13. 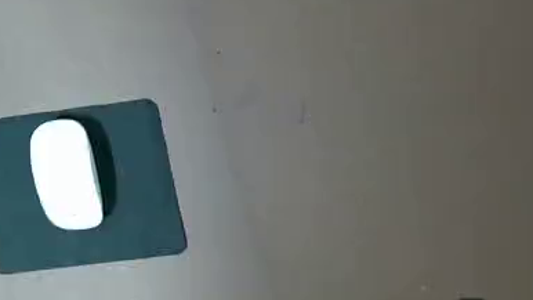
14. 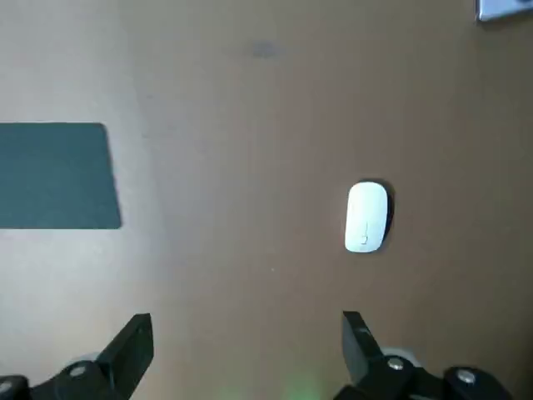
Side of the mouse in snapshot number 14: right.
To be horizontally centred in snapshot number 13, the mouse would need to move right.
